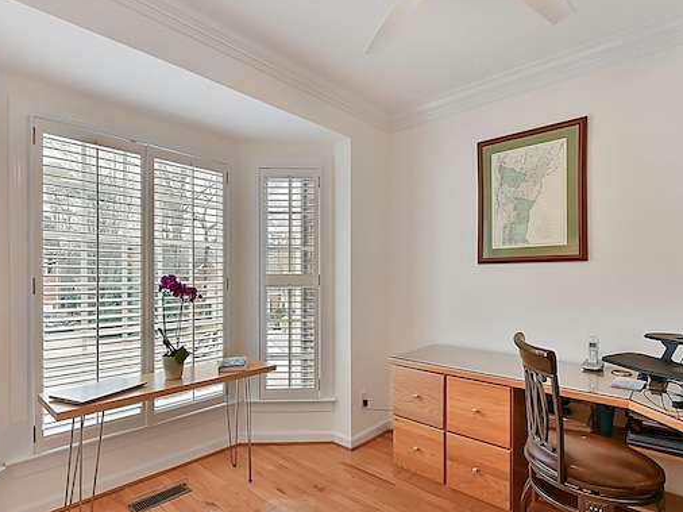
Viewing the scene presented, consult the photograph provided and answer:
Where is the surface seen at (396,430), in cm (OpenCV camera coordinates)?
(37, 119, 266)

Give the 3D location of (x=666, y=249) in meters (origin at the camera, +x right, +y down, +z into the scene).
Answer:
(1.81, -0.03, 2.27)

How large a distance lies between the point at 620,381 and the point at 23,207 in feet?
10.7

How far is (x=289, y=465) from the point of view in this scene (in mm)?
2759

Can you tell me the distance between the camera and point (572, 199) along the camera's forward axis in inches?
102

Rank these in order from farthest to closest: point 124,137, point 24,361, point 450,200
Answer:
point 450,200 > point 124,137 > point 24,361

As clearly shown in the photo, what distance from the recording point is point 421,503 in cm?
232

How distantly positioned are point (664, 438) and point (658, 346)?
543 millimetres

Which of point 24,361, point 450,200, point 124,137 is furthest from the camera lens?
point 450,200

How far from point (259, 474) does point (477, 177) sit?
8.63 ft

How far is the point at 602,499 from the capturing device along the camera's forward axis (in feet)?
4.68

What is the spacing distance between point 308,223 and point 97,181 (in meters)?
1.49

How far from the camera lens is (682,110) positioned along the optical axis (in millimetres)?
2252

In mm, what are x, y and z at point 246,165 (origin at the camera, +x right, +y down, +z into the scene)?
(-776, -727, 3241)

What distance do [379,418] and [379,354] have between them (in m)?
0.55

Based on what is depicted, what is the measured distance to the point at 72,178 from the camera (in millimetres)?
2313

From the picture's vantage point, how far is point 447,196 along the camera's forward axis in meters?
3.20

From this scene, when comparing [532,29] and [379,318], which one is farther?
[379,318]

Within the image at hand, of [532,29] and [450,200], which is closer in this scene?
[532,29]

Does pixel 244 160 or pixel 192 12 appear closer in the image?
pixel 192 12

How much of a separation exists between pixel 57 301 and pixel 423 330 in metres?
2.58

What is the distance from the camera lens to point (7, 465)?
78.7 inches

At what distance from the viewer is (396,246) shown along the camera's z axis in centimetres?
351
